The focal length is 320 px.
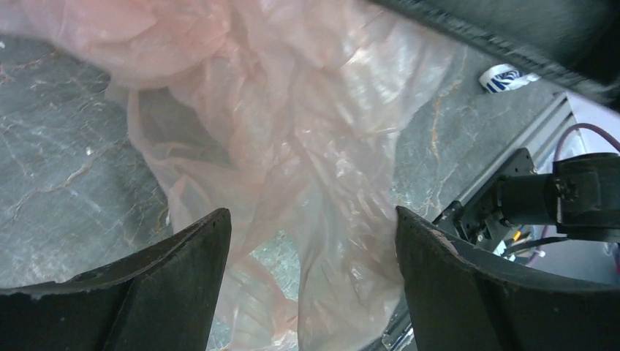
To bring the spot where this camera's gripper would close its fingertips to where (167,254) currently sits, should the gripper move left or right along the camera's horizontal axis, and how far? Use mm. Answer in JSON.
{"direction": "left", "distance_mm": 41}

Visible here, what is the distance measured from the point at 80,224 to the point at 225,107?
0.122m

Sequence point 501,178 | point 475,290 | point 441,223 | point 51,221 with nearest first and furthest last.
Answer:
point 475,290
point 51,221
point 441,223
point 501,178

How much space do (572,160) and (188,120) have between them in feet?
1.250

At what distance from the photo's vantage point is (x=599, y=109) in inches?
22.20

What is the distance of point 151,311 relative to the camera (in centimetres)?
7.7

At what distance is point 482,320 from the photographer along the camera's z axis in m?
0.070

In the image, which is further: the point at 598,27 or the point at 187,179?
the point at 187,179

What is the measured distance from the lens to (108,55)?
0.207 metres

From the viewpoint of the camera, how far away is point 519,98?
48.3 centimetres

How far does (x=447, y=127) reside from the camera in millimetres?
386

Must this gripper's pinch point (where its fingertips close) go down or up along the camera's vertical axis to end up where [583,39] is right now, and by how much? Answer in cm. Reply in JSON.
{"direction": "up", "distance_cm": 5.1}

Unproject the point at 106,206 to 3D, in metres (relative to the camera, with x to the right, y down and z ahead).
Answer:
(-0.134, 0.019, 0.202)

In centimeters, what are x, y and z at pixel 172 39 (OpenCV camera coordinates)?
(-10.1, -9.8, 22.3)

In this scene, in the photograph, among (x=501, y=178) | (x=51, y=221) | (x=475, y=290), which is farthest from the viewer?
(x=501, y=178)

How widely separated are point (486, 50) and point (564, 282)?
0.192 ft

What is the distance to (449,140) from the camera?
38.5 cm

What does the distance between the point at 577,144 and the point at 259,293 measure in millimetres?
640

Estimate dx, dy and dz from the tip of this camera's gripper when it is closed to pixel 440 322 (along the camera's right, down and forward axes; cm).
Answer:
(3.9, 2.5, -5.5)

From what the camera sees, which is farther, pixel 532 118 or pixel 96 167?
pixel 532 118

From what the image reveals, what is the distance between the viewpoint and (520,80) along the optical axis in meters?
0.415

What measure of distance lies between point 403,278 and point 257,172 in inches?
5.91

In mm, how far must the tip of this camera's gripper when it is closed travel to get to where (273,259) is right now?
121

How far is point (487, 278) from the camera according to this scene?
0.070 meters

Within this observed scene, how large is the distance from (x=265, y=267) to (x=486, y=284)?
203 millimetres

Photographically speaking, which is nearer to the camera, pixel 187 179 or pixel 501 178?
pixel 187 179

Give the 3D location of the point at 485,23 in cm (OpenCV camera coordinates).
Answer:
(4.3, -3.8, 7.8)
